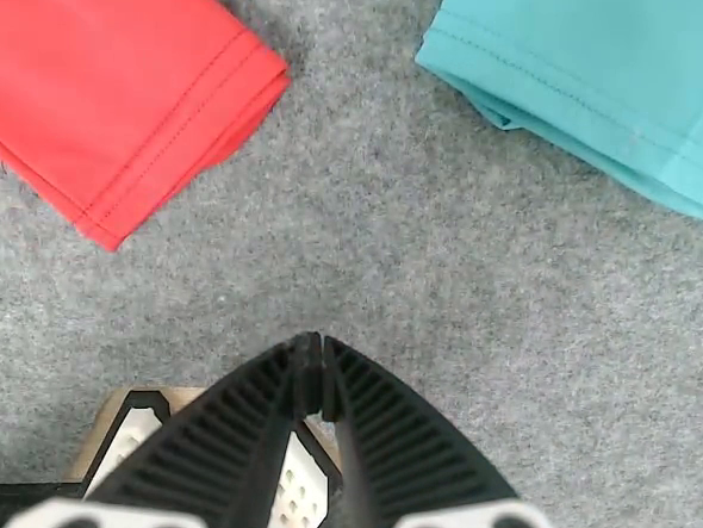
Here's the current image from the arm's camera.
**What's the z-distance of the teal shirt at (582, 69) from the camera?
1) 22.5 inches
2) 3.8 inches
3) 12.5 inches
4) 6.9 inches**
4) 6.9 inches

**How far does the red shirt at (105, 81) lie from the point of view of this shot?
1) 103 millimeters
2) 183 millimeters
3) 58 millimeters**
2) 183 millimeters

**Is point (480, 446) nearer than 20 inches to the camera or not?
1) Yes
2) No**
1) Yes

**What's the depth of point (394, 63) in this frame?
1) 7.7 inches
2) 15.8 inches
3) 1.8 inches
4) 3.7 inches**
1) 7.7 inches

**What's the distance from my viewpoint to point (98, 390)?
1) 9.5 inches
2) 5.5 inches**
1) 9.5 inches

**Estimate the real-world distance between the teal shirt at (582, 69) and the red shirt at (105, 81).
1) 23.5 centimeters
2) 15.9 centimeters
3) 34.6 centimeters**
2) 15.9 centimeters

